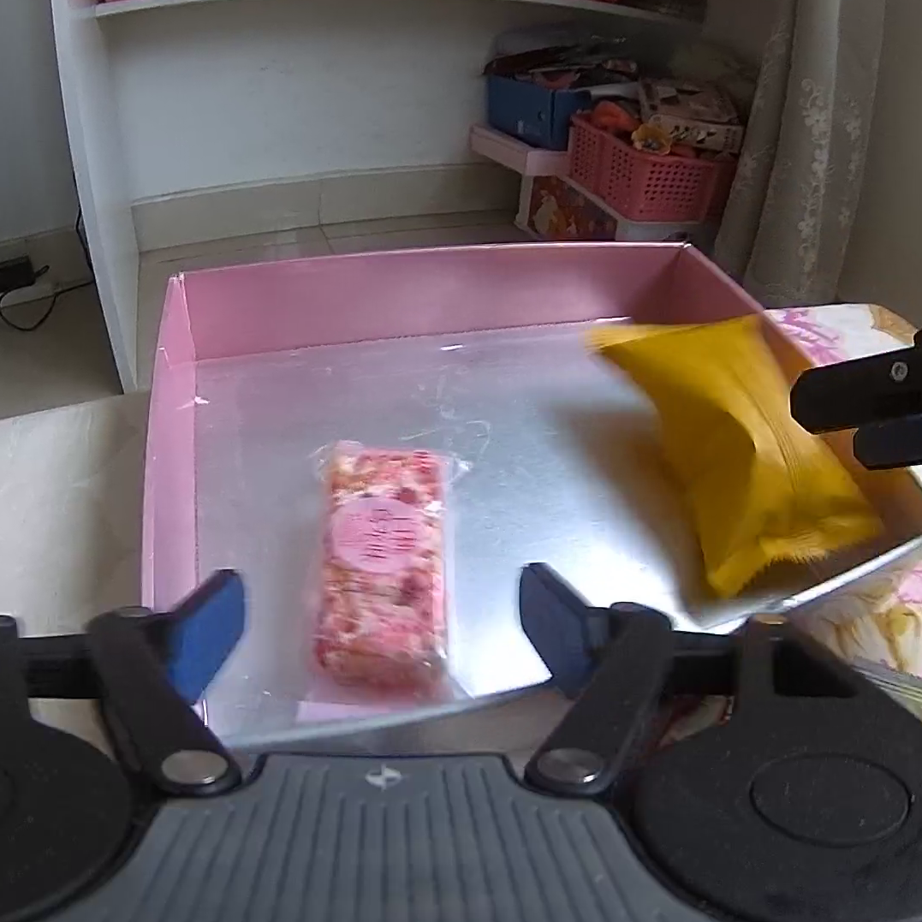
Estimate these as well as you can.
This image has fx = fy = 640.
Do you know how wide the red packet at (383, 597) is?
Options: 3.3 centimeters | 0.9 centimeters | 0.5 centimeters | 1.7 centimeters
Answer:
3.3 centimeters
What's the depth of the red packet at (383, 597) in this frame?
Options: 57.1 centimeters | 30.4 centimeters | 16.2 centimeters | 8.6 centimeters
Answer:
16.2 centimeters
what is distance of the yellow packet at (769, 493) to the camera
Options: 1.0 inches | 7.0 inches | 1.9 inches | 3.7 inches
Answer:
7.0 inches
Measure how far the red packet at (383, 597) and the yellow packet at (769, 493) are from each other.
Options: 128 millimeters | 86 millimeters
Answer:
128 millimeters
